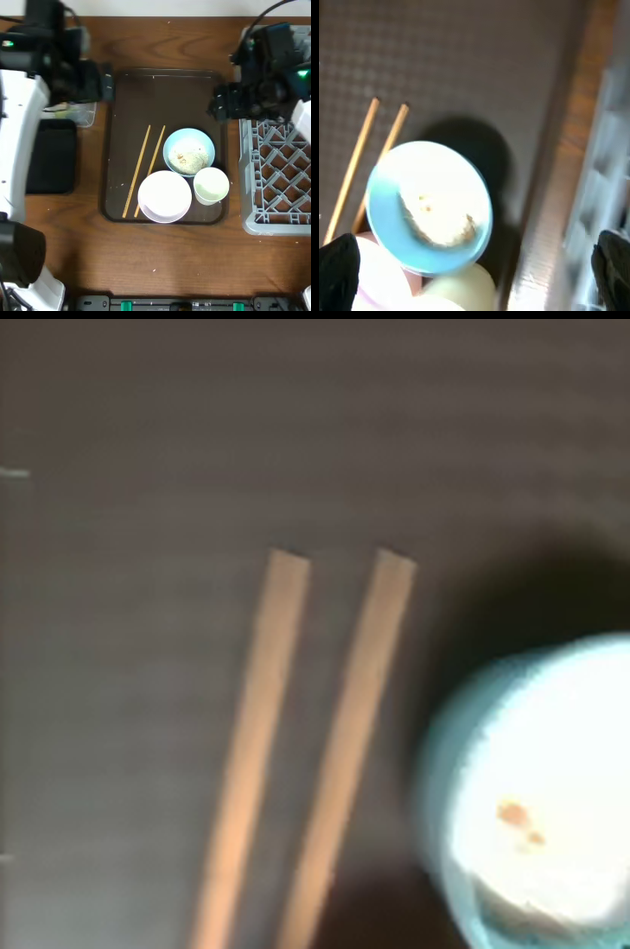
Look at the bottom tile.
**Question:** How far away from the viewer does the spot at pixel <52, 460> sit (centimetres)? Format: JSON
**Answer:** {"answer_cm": 29.2}

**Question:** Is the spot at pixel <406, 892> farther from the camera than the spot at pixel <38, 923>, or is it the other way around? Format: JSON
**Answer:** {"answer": "spot at pixel <406, 892>"}

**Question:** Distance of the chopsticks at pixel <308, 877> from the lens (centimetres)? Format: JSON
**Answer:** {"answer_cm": 34.0}

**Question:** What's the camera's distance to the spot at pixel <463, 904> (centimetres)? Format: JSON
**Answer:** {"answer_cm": 32.3}

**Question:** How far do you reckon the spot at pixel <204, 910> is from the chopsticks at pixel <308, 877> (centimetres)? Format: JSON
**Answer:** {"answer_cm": 3.7}

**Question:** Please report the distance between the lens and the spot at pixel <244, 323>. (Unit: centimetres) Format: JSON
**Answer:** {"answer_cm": 31.1}

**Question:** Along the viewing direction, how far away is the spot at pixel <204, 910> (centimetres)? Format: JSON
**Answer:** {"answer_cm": 32.6}

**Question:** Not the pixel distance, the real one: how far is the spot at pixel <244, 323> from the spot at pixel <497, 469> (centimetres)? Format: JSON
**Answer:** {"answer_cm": 10.0}

